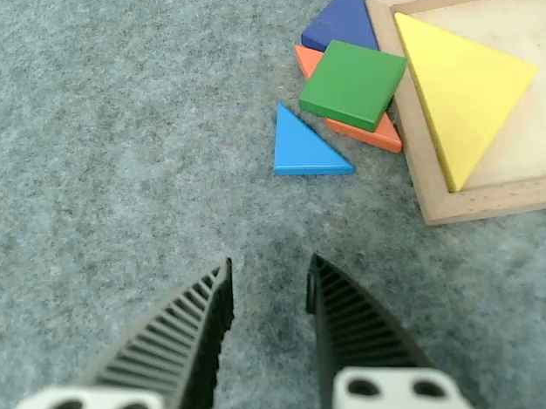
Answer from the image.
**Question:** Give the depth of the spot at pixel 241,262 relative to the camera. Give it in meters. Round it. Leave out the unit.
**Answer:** 0.15

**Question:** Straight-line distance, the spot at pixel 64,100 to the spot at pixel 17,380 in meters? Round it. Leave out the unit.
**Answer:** 0.12

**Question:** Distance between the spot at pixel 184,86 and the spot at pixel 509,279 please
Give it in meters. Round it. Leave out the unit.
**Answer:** 0.15

